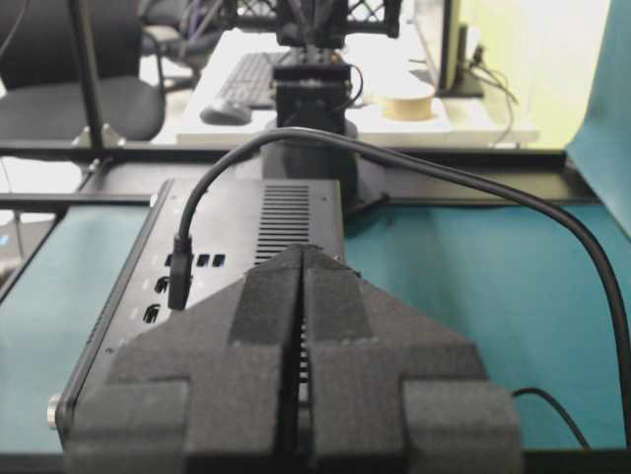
Question: Estimate depth: the spot at column 622, row 144. Give it in cm.
Answer: Approximately 61.0 cm

Question: I want the one farther from the camera, the spot at column 385, row 244 or the spot at column 18, row 175.
Answer: The spot at column 18, row 175

Question: How far apart, point to point, are the spot at column 412, row 261 and the spot at column 578, row 190 in cm?
Answer: Approximately 22.1 cm

Question: Is distance camera to the spot at column 578, row 190 smaller than 48 cm?
Answer: No

Question: Identify the one closer to the camera: the spot at column 412, row 261 or the spot at column 585, row 419.
Answer: The spot at column 585, row 419

Question: The spot at column 536, row 352 — depth in cm?
Answer: Approximately 47.0 cm

